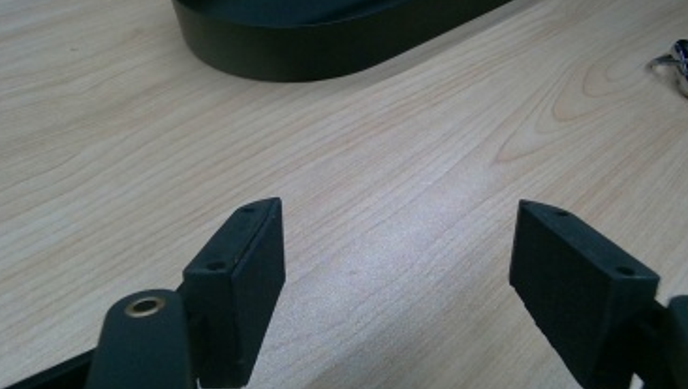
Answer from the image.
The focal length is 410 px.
Q: Depth estimate for point (x=408, y=374), please.
A: 12.2cm
Q: distance from camera to point (x=574, y=185)?
A: 16.9cm
Q: I'm wondering how far point (x=250, y=124) is from point (x=181, y=47).
A: 8.9cm
Q: Which sits in front relative to the camera, point (x=181, y=47) or point (x=527, y=318)?
A: Point (x=527, y=318)
